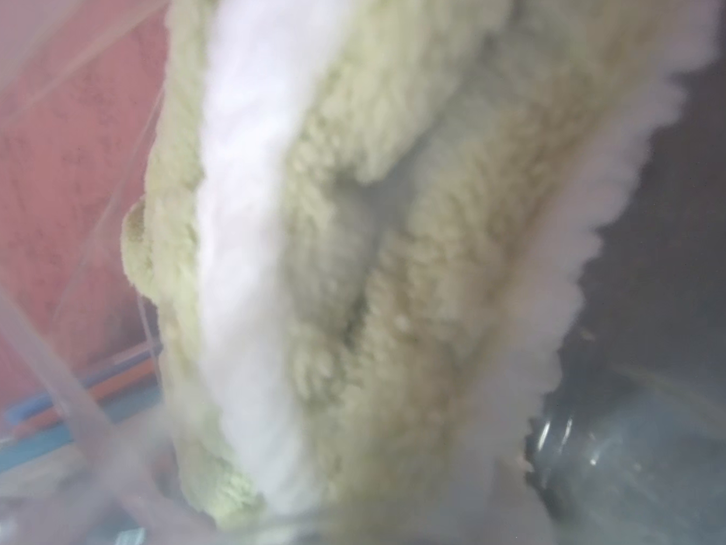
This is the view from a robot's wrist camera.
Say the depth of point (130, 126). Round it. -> 45 cm
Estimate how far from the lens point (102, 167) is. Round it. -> 47 cm
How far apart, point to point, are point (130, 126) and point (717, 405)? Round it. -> 56 cm
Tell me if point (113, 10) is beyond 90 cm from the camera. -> no
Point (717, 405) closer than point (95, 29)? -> yes
